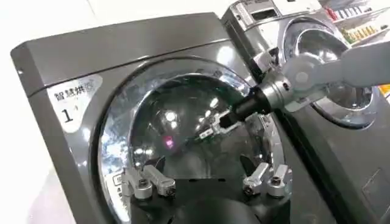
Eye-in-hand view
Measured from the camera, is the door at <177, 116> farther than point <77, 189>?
Yes
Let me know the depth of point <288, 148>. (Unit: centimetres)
73.6 cm
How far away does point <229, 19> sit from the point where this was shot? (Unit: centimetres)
88.6 cm
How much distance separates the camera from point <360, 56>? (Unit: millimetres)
382 mm
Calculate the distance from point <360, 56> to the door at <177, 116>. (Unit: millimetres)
430 mm
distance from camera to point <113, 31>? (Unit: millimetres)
593 mm
